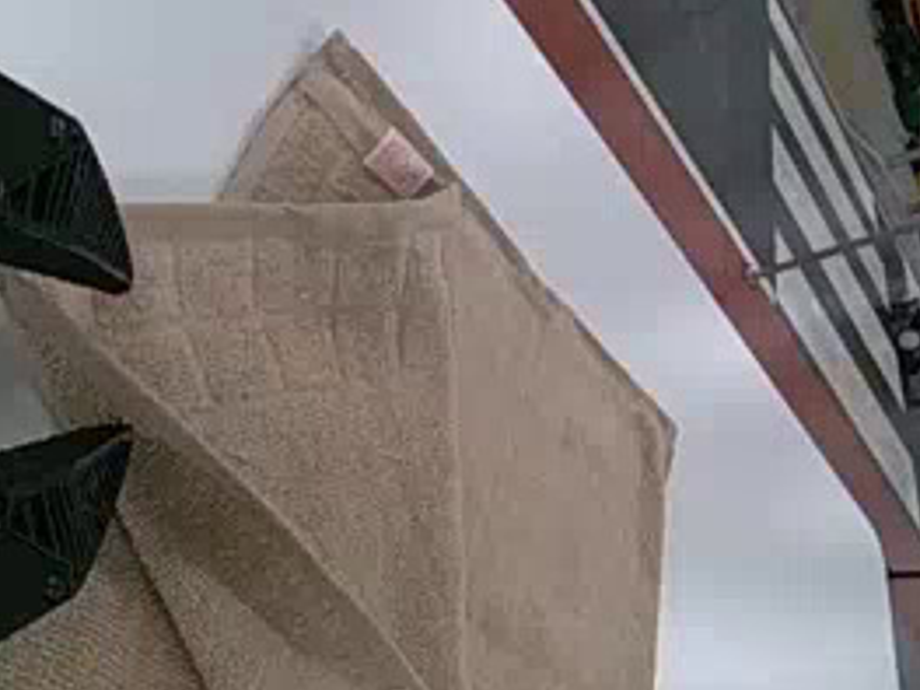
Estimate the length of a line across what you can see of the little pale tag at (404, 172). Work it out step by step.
True size ~ 3.1 cm
Endpoints: (377, 145), (424, 192)
Size in the image = sqrt((424 - 377)**2 + (192 - 145)**2) = 66 px
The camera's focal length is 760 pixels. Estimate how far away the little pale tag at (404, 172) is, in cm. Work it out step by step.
Depth = focal length * true size / size in the image = 760 * 3.1 / 66 = 35.7 cm
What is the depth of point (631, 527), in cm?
43.6
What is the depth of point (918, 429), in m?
5.410
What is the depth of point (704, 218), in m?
3.339
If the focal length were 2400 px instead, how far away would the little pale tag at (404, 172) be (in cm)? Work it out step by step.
Depth = focal length * true size / size in the image = 2400 * 3.1 / 66 = 112.7 cm
